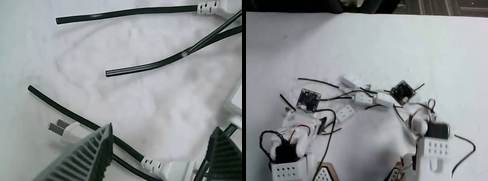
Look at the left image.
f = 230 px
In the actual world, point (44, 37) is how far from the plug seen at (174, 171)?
About 17.7 cm.
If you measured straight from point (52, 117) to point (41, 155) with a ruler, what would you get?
Straight line: 3.5 cm.
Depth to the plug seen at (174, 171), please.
15.5 cm or so.
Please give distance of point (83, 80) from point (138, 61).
Somewhere around 5.3 cm.
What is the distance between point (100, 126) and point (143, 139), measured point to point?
Approximately 3.8 cm.
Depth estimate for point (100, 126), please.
About 19.2 cm.
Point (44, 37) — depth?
Roughly 23.3 cm from the viewpoint.
